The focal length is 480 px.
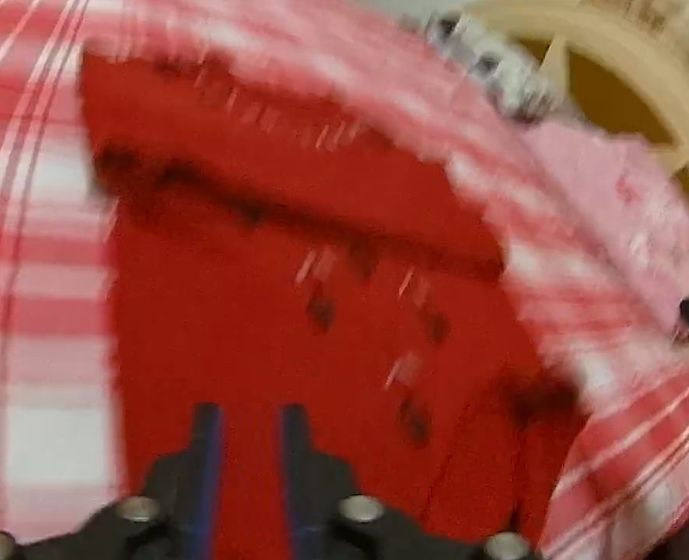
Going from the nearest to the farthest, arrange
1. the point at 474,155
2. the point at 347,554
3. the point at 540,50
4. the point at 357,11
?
the point at 347,554 → the point at 474,155 → the point at 357,11 → the point at 540,50

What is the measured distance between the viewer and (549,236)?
684 mm

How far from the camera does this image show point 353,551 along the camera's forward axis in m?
0.071

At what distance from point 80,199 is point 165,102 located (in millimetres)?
138

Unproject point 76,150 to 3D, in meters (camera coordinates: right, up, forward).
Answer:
(-0.172, 0.088, 0.264)

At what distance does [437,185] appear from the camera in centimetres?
51.1

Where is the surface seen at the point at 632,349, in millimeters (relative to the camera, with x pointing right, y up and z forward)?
(413, -90, 572)

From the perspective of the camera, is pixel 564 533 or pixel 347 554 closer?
pixel 347 554

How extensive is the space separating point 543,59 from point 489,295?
4.864ft

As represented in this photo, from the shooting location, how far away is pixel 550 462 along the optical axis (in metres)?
0.309

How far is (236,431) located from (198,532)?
130mm

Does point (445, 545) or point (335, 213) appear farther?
point (335, 213)

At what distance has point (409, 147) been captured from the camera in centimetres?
55.5

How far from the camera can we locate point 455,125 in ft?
2.642

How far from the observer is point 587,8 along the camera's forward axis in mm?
1321

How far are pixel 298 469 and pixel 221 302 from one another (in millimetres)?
162

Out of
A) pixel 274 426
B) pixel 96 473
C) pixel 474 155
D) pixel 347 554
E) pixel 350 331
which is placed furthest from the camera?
pixel 474 155

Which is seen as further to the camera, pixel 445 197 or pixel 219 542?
pixel 445 197

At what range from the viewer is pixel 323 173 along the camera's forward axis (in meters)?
0.393

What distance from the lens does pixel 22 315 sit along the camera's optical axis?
0.176 meters

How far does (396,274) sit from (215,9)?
1.697 ft

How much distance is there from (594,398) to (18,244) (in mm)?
512

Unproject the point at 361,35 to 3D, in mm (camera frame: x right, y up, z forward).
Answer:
(60, 552, 974)
